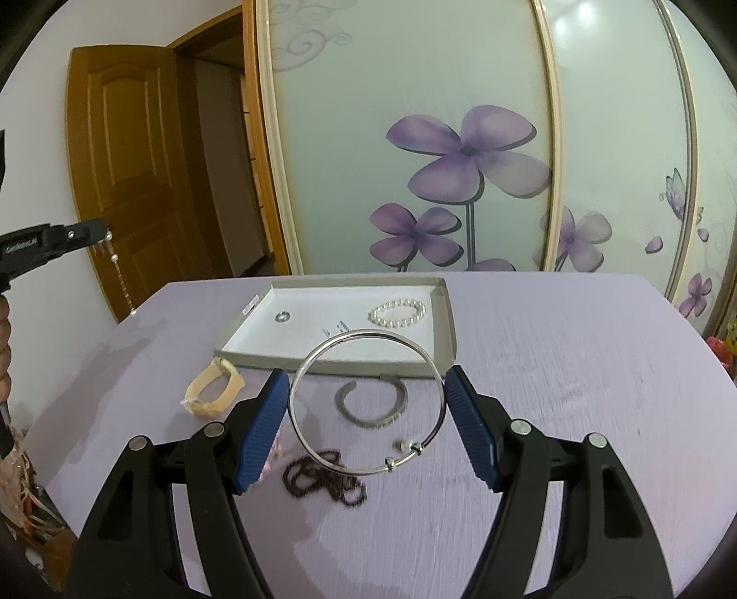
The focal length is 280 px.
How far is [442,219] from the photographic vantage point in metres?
0.776

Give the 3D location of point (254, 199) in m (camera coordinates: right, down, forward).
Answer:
(-1.093, -0.960, 2.484)

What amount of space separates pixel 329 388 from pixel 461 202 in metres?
0.656

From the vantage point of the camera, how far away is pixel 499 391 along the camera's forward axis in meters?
0.259

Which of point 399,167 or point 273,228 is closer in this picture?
point 399,167

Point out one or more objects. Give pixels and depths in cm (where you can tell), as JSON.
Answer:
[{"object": "small ring", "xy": [282, 317]}, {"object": "wooden door", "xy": [125, 161]}, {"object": "grey open cuff", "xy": [373, 408], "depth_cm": 26.4}, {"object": "cream bracelet", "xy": [214, 390]}, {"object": "large silver bangle", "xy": [369, 333]}, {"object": "chain", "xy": [114, 261]}]

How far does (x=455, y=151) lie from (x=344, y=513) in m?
0.795

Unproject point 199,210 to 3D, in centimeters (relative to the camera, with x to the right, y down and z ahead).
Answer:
(-112.5, -58.9, 159.7)

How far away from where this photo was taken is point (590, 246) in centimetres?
75.0

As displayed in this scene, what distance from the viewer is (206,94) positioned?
147.3 cm

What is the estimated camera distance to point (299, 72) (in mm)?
599

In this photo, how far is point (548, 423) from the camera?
212mm

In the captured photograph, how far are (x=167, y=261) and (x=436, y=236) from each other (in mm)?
1462

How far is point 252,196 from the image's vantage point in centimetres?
243.1

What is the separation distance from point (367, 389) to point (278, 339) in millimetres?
155

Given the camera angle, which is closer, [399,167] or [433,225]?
[399,167]

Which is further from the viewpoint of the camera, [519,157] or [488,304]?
[519,157]

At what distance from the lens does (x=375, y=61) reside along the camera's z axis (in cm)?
56.5
